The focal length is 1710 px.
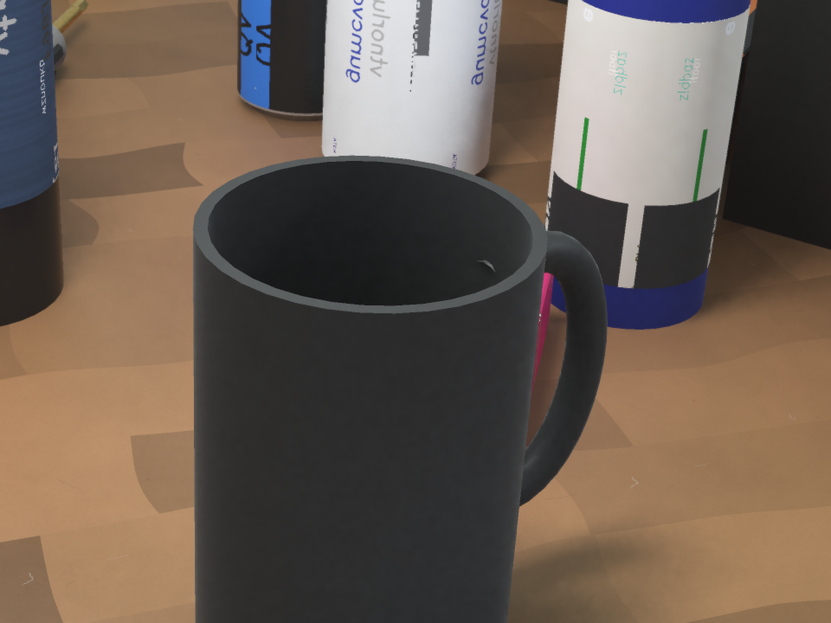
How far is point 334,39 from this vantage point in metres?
0.615

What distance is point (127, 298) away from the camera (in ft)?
1.805

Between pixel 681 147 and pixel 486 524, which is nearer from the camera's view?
pixel 486 524

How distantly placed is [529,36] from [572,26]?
0.887ft

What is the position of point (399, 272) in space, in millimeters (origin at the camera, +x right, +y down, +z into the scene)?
(-4, -9, 398)

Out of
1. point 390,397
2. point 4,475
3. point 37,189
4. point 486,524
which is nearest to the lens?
point 390,397

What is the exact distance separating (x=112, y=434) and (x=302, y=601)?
13.9cm

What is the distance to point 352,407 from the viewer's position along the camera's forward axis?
33.4cm

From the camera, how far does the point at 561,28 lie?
2.636ft

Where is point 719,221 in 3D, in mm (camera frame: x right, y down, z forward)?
(112, -33, 627)

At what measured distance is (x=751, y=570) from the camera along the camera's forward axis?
44.3cm

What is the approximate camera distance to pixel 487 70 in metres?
0.619

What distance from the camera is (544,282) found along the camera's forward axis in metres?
0.517

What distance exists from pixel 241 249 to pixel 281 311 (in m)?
0.054

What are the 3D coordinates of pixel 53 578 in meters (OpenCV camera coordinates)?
(-0.090, 0.066, 0.424)

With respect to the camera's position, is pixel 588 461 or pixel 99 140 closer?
pixel 588 461

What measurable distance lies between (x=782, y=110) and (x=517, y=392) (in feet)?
0.928

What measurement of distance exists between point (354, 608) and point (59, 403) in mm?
167

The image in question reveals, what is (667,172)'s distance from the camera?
1.724ft

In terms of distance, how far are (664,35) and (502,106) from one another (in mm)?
213

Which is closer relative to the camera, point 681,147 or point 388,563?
point 388,563

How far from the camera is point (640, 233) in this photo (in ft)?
1.755

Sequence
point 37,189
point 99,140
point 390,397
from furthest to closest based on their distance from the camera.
1. point 99,140
2. point 37,189
3. point 390,397
